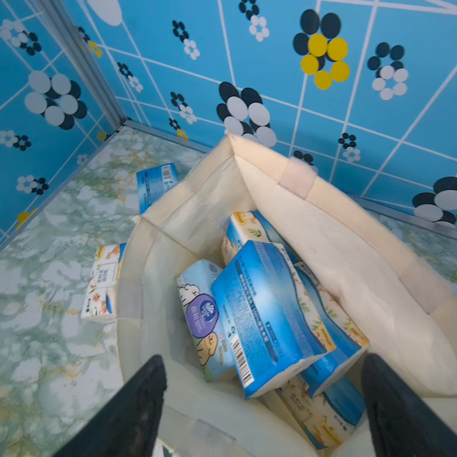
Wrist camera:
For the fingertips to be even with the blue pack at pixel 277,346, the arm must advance 4 inches.
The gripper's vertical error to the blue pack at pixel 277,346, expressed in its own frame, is 5 inches down.
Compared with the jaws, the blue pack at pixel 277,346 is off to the right.
